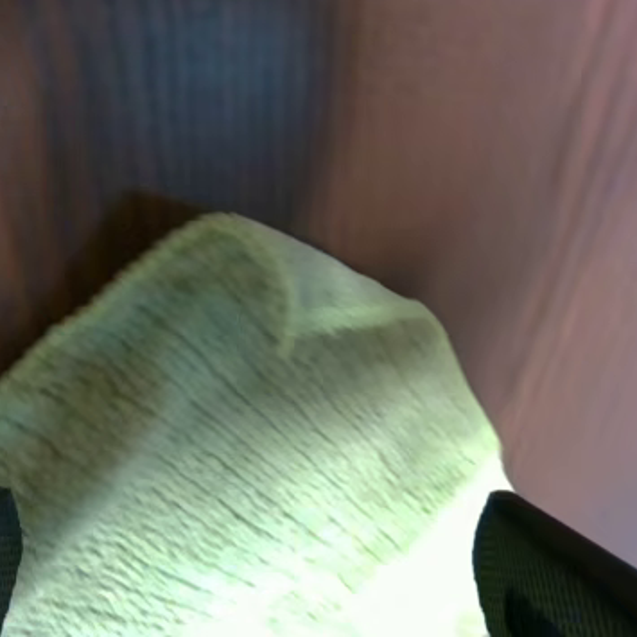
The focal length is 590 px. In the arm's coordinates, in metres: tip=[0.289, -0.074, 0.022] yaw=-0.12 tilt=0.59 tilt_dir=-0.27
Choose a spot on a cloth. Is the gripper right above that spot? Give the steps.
Cloth: pixel (234, 438)
Spot straight below the gripper: (140, 400)
Offset right in the picture ≈ 0.022 m
Offset up in the picture ≈ -0.021 m
Picture right, in the arm's axes = (cos(yaw), sin(yaw)) = (cos(-0.12), sin(-0.12)) = (0.993, -0.120)
Picture up, in the arm's axes = (-sin(yaw), cos(yaw)) = (0.120, 0.993)
Move = offset right * picture right + offset up * picture up = 0.022 * (0.993, -0.120) + (-0.021) * (0.120, 0.993) = (0.019, -0.023) m
New position = tip + move = (0.289, -0.074) + (0.019, -0.023) = (0.308, -0.097) m
Length of the move = sqrt(0.019^2 + (-0.023)^2) = 0.030 m
Lined up (within 0.02 m)? 0.030 >= 0.02, so no
